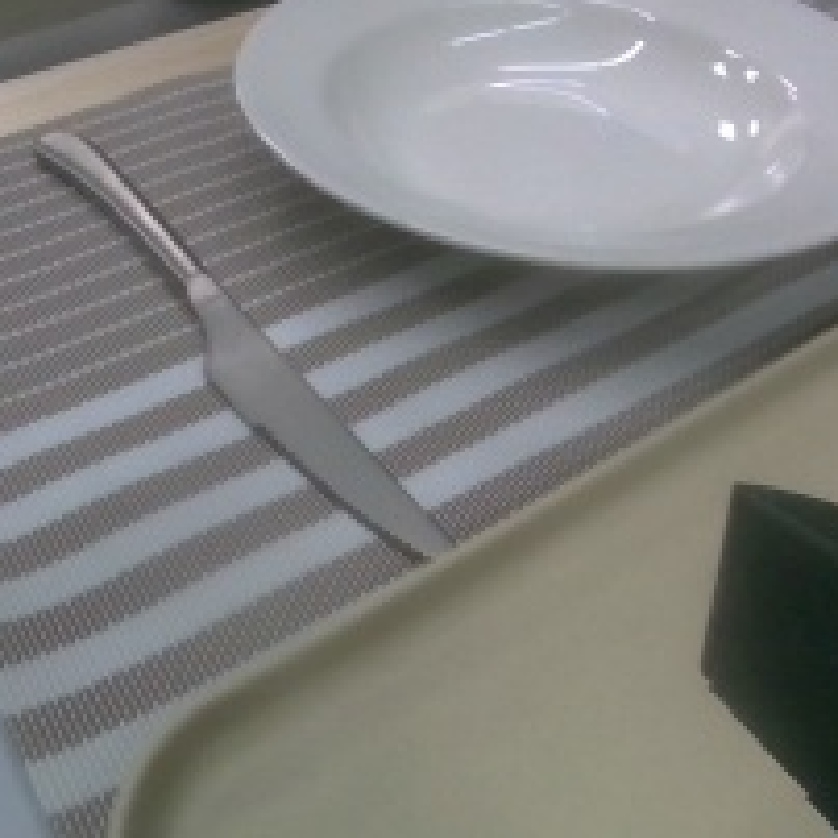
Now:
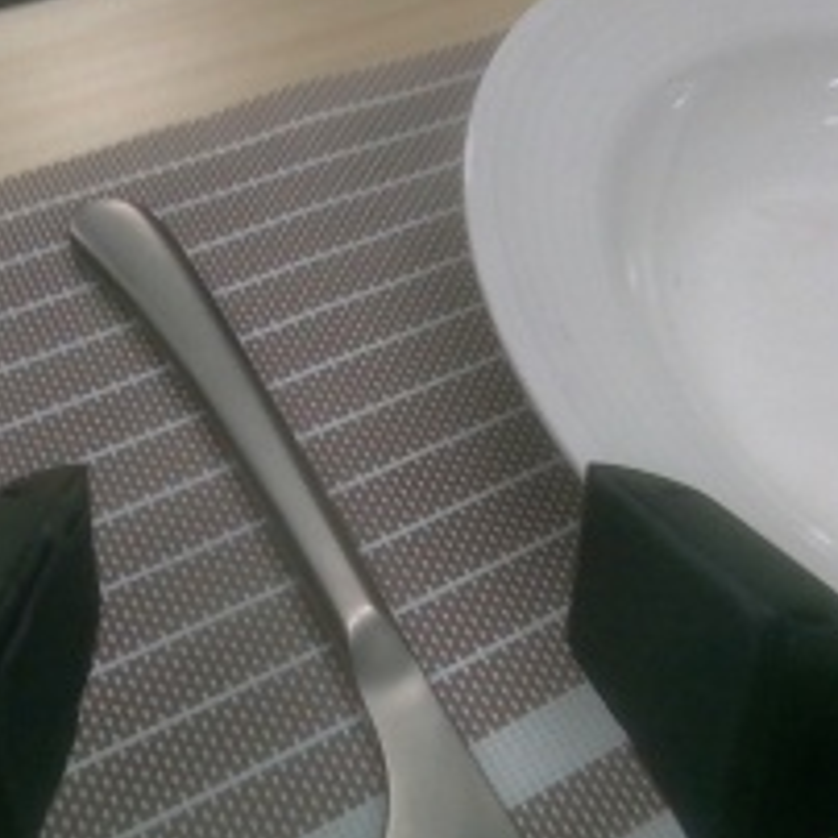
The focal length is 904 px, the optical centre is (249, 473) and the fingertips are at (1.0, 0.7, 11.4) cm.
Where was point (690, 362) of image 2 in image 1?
[393, 164]
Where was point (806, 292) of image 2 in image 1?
[467, 133]
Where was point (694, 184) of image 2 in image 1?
[390, 89]
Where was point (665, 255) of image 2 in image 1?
[368, 122]
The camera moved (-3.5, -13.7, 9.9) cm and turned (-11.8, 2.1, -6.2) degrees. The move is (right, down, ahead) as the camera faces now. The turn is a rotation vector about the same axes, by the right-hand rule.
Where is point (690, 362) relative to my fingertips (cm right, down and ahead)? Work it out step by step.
In image 1: (393, 164)
Lens distortion: small
Corrected for the turn = (393, 164) rotated by (11.8, -2.1, 6.2) degrees = (418, -42)
Parallax in y = -42 - 362 = -404 px
Pixels from centre = -42 - 473 = -515 px
Depth = (focal length · move down - pixels from centre · move ahead) / parallax = (904 · (-13.7) - (-515) · 9.9) / (-404) = (-12384.8 - (-5098.5)) / (-404) = -7286.3 / (-404) = 18.0 cm
Right of the camera = (x - centre x) · depth / focal length = (690 - 249) · 18.0 / 904 = 8.8 cm
Down from the camera = (y - centre y) · depth / focal length = (362 - 473) · 18.0 / 904 = -2.2 cm
From the fingertips = (right, down, depth) - fingertips = (8.8, -2.2, 18.0) - (1.0, 0.7, 11.4) = (7.8, -2.9, 6.6) cm
Between the fingers? no
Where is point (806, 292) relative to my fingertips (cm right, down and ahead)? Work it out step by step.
In image 1: (467, 133)
Lens distortion: small
Corrected for the turn = (467, 133) rotated by (11.8, -2.1, 6.2) degrees = (502, -68)
Parallax in y = -68 - 292 = -360 px
Pixels from centre = -68 - 473 = -541 px
Depth = (focal length · move down - pixels from centre · move ahead) / parallax = (904 · (-13.7) - (-541) · 9.9) / (-360) = (-12384.8 - (-5355.9)) / (-360) = -7028.9 / (-360) = 19.5 cm
Right of the camera = (x - centre x) · depth / focal length = (806 - 249) · 19.5 / 904 = 12.0 cm
Down from the camera = (y - centre y) · depth / focal length = (292 - 473) · 19.5 / 904 = -3.9 cm
From the fingertips = (right, down, depth) - fingertips = (12.0, -3.9, 19.5) - (1.0, 0.7, 11.4) = (11.0, -4.6, 8.1) cm
Between the fingers? no
